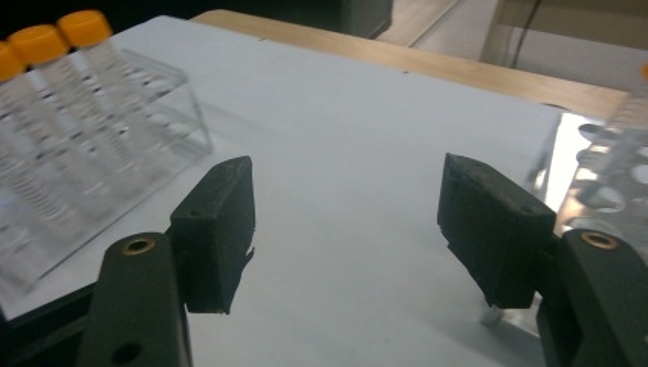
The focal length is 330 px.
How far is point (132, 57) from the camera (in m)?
0.253
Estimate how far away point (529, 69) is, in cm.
168.7
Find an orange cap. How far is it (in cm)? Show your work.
Location: (84, 26)
Endpoints: (66, 38), (104, 18)
Size in the image = √((104 - 66)² + (38 - 18)²) = 43 px
True size ≈ 2.2 cm
Depth = focal length · true size / size in the image = 330 · 2.2 / 43 = 16.9 cm
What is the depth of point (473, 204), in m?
0.086
